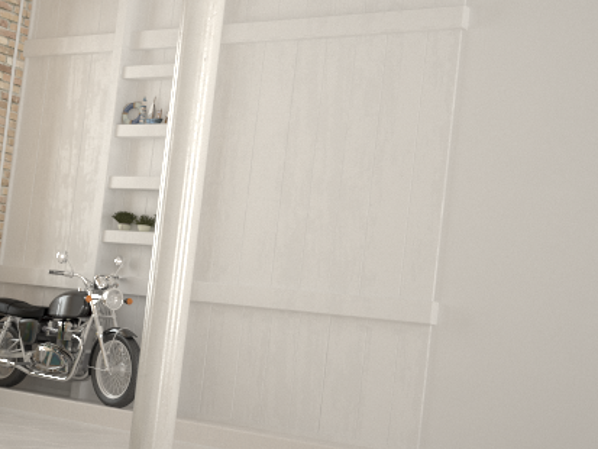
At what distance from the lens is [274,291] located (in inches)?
415

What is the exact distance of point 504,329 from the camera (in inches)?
377

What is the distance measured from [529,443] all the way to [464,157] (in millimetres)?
2147

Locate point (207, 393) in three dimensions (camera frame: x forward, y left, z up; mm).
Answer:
(10834, 766, -1417)

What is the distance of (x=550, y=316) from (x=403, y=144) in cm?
177

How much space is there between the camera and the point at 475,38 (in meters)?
10.0

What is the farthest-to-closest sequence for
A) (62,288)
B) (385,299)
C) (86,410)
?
1. (62,288)
2. (86,410)
3. (385,299)

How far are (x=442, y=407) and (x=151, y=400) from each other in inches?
132

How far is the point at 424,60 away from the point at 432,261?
156 centimetres

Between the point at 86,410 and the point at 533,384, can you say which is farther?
the point at 86,410

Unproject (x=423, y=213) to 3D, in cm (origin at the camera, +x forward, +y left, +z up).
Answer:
(1003, -92, 8)

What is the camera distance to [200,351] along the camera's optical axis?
10939 millimetres

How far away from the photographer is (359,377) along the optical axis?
10.1m

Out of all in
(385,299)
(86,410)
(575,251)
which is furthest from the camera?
(86,410)

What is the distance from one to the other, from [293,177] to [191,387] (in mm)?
1974

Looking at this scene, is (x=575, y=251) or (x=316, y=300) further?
(x=316, y=300)

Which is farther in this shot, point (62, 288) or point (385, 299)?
point (62, 288)

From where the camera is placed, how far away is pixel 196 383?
1091 cm

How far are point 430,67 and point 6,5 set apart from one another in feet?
14.6

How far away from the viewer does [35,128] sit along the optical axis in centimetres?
1236

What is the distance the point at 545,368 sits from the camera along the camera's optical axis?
9382 millimetres

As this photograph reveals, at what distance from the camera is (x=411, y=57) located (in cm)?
1028

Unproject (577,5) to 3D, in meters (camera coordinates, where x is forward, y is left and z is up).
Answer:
(9.65, -1.95, 1.56)
